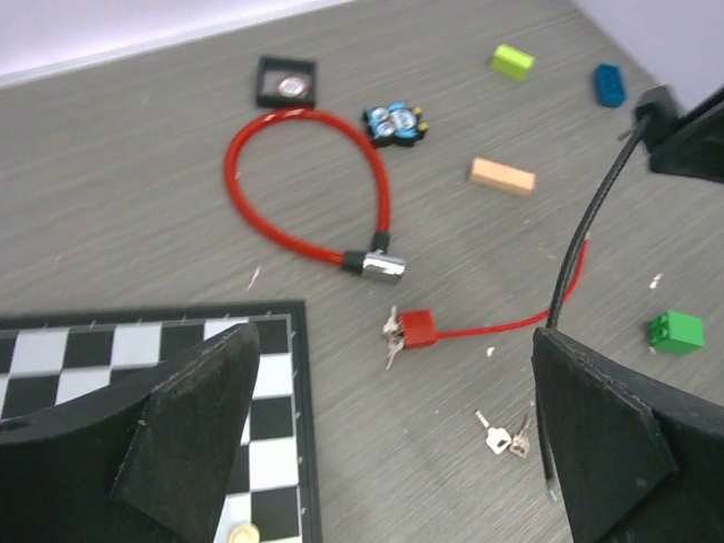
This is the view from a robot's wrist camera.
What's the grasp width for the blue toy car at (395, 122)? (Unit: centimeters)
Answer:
8 centimeters
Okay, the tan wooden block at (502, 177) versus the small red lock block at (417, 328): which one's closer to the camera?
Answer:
The small red lock block
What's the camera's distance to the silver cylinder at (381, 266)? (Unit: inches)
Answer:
19 inches
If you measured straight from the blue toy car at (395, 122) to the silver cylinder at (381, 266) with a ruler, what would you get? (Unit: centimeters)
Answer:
20 centimeters
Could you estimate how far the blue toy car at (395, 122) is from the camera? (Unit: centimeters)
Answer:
58 centimeters
